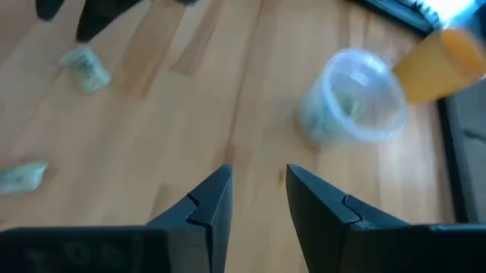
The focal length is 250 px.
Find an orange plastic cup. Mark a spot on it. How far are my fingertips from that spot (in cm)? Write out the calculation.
Where the fingertips would meet: pixel (265, 177), depth: about 10.9 cm
Orange plastic cup: pixel (443, 67), depth: about 31.5 cm
Forward = object depth - fingertip depth = 31.5 - 10.9 = 20.6 cm
Right of the fingertips: about 24.9 cm
Down from the fingertips: about -10.6 cm
Total distance = sqrt(forward^2 + right^2 + down^2) = sqrt(20.6^2 + 24.9^2 + (-10.6)^2) = 34.0 cm
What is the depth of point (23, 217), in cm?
20.2
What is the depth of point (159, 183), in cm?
24.5
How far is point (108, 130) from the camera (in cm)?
24.6
